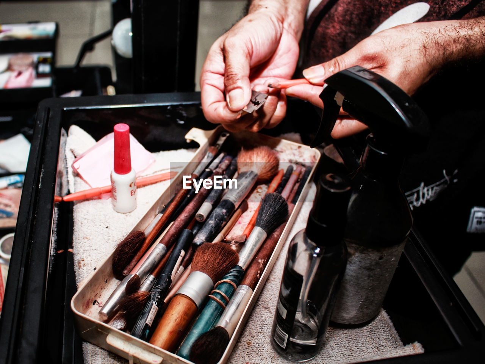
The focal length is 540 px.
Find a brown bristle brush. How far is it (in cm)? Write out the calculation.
Pixel: (193, 293)
Endpoints: (158, 346), (224, 243)
Size in pixels = sqrt((224 - 158)^2 + (346 - 243)^2) = 122 px
Physical size ≈ 9.9 cm
Depth = focal length * physical size / size in pixels = 540 * 9.9 / 122 = 43.8 cm
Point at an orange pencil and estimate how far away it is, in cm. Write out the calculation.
Pixel: (108, 188)
Endpoints: (57, 198), (176, 173)
Size in pixels = sqrt((176 - 57)^2 + (198 - 173)^2) = 122 px
Physical size ≈ 12.4 cm
Depth = focal length * physical size / size in pixels = 540 * 12.4 / 122 = 54.9 cm
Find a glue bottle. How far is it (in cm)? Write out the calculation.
Pixel: (122, 173)
Endpoints: (121, 123), (124, 211)
Size in pixels = sqrt((124 - 121)^2 + (211 - 123)^2) = 88 px
Physical size ≈ 8.6 cm
Depth = focal length * physical size / size in pixels = 540 * 8.6 / 88 = 52.8 cm
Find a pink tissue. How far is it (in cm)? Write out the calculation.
Pixel: (104, 159)
Endpoints: (73, 169), (149, 152)
Size in pixels = sqrt((149 - 73)^2 + (169 - 152)^2) = 78 px
Physical size ≈ 8.4 cm
Depth = focal length * physical size / size in pixels = 540 * 8.4 / 78 = 58.2 cm
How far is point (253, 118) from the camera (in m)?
0.585
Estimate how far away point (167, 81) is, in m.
0.677
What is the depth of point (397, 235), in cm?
40.3
